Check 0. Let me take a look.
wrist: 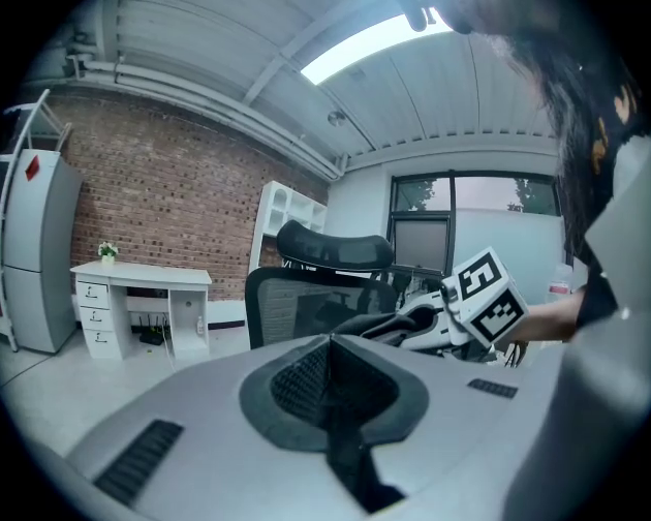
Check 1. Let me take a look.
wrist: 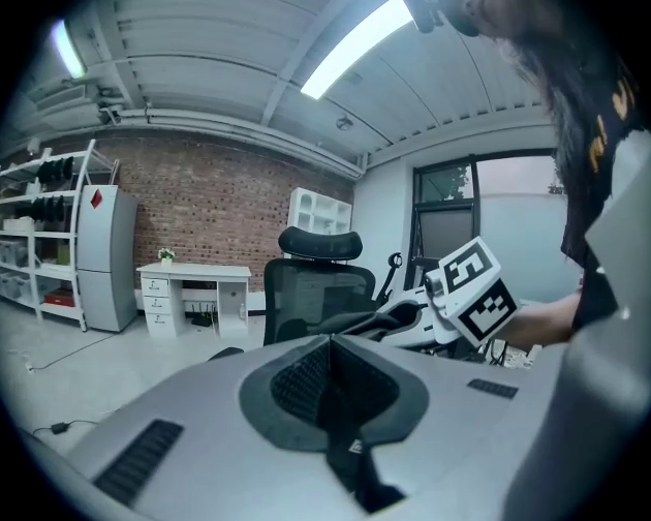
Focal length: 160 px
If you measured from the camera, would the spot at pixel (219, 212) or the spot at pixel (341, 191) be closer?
The spot at pixel (219, 212).

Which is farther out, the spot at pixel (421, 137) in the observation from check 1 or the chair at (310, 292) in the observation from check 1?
The spot at pixel (421, 137) in the observation from check 1.

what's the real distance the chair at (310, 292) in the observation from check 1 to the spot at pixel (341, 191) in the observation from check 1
255 centimetres.

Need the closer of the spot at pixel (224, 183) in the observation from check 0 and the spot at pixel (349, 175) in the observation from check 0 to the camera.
The spot at pixel (224, 183) in the observation from check 0.

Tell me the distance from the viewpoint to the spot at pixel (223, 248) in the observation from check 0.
168 centimetres.

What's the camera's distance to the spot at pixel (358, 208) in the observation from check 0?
238 centimetres.

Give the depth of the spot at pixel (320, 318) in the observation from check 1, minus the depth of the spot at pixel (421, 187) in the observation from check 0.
-135 centimetres.

